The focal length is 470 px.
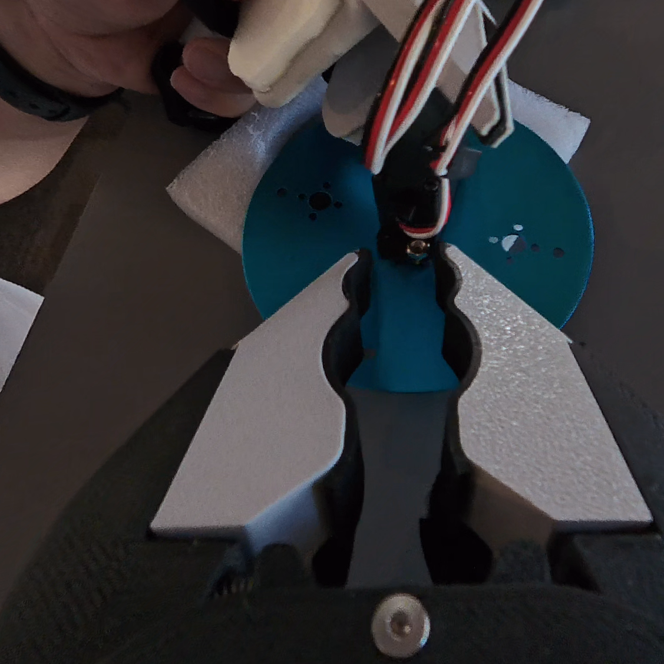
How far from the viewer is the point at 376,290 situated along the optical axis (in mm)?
155

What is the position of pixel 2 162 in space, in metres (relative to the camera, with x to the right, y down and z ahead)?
(-0.164, -0.089, 0.268)

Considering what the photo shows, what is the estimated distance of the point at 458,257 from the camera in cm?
12.0

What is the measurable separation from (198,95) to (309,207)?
0.06 m

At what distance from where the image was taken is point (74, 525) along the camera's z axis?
0.07 metres

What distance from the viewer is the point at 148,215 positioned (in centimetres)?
19.8

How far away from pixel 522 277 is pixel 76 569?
0.429ft

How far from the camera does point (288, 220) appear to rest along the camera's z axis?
171 mm

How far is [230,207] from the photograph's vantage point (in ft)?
0.59

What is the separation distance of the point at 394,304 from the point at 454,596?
0.11 meters

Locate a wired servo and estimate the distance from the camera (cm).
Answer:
(409, 207), 12.7 cm

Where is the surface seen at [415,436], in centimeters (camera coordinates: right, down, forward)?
(2.8, 3.2, 15.1)

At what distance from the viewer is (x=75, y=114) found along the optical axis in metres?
0.23

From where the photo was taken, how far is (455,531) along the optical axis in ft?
0.46

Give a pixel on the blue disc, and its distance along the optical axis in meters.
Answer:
(517, 207), 0.155 meters

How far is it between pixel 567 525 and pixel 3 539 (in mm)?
167
